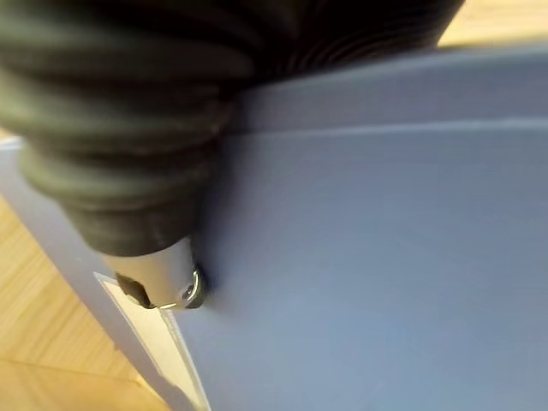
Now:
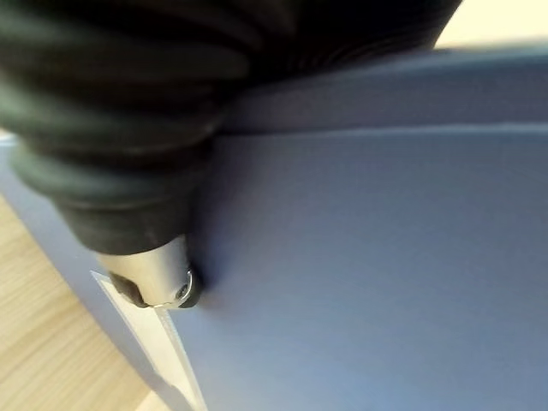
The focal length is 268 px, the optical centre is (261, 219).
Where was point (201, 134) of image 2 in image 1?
on the gripper
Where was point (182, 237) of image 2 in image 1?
on the gripper
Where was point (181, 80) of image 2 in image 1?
on the gripper
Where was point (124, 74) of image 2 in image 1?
on the gripper
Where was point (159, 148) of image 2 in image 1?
on the gripper
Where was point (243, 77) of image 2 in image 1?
on the gripper
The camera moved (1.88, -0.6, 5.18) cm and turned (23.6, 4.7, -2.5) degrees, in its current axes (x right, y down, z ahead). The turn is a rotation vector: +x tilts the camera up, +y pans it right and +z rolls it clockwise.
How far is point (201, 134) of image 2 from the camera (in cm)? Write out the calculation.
Match in image 1: it moves with the camera, so can't triangulate
Estimated depth ≈ 7.1 cm
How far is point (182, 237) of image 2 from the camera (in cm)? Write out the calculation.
Match in image 1: it moves with the camera, so can't triangulate
Estimated depth ≈ 10.1 cm
